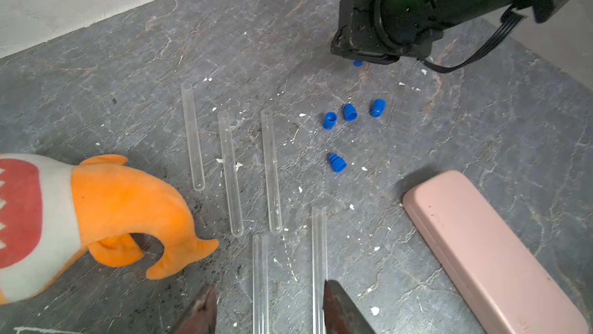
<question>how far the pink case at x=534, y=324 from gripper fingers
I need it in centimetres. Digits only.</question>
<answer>26.0</answer>
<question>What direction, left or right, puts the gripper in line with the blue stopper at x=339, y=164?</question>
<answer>right</answer>
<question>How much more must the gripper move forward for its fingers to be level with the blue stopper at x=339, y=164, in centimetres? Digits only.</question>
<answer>18.5</answer>
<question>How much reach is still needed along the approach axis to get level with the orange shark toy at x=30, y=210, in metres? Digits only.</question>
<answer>0.084</answer>
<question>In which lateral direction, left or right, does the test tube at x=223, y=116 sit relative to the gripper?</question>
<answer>left</answer>
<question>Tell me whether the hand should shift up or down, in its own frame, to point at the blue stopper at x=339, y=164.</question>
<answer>down</answer>
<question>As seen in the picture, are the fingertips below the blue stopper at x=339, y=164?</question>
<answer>yes</answer>
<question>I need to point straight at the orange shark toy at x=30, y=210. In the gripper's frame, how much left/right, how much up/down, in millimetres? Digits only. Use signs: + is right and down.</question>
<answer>-188, 21</answer>
